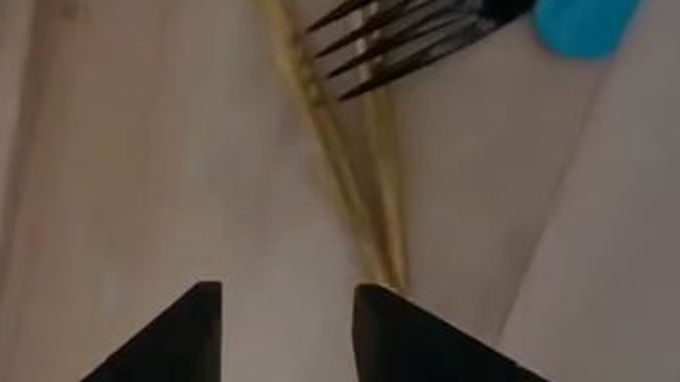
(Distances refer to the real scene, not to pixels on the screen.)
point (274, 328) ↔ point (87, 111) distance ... 7.5cm
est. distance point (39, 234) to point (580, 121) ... 13.9cm
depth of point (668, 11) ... 15.6cm
